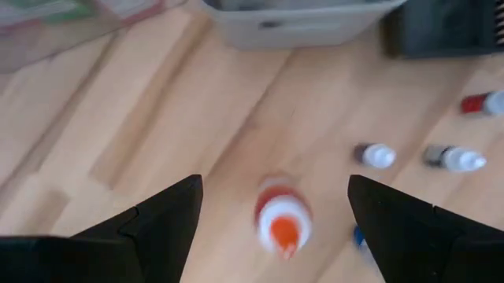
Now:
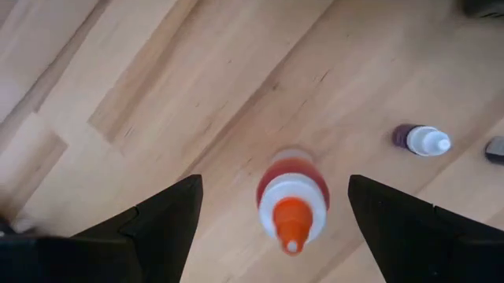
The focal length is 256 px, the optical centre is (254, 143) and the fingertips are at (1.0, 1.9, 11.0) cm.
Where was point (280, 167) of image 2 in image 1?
[272, 191]
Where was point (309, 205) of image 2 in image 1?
[297, 220]
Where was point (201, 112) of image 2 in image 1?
[192, 154]
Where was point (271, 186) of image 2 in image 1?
[266, 208]
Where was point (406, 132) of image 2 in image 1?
[363, 150]
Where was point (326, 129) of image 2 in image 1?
[300, 155]
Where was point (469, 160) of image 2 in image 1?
[413, 167]
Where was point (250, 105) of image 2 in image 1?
[235, 144]
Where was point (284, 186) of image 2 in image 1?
[277, 206]
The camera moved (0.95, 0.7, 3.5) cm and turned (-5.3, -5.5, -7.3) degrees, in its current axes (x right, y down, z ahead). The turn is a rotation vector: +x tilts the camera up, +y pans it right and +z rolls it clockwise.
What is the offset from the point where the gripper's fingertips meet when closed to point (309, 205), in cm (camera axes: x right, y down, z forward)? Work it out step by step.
In image 1: (297, 220)
Lens distortion: small
Without the rotation = (297, 220) rotated by (5.3, 5.5, 7.3) degrees = (313, 202)
Shift in x = 313 - 309 = 4 px, too small to triangulate
Depth: about 10.2 cm
Right of the camera = (x - centre x) * depth / focal length = (309 - 254) * 10.2 / 256 = 2.2 cm
Down from the camera = (y - centre y) * depth / focal length = (205 - 143) * 10.2 / 256 = 2.5 cm
Offset = (right, down, depth) - fingertips = (2.2, 2.5, 10.2) - (1.0, 1.9, 11.0) = (1.2, 0.6, -0.8) cm
Between the fingers? yes
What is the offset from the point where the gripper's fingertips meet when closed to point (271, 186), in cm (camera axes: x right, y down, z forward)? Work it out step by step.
In image 1: (266, 208)
Lens distortion: small
Without the rotation = (266, 208) rotated by (5.3, 5.5, 7.3) degrees = (283, 186)
Shift in x = 283 - 271 = 12 px
Pixels from centre = 283 - 254 = 29 px
Depth = (focal length * move right - pixels from centre * move ahead) / shift = (256 * 0.95 - 29 * 3.5) / 12 = (243.2 - 101.5) / 12 = 141.7 / 12 = 11.8 cm
Right of the camera = (x - centre x) * depth / focal length = (271 - 254) * 11.8 / 256 = 0.8 cm
Down from the camera = (y - centre y) * depth / focal length = (186 - 143) * 11.8 / 256 = 2.0 cm
Offset = (right, down, depth) - fingertips = (0.8, 2.0, 11.8) - (1.0, 1.9, 11.0) = (-0.2, 0.1, 0.8) cm
Between the fingers? maybe
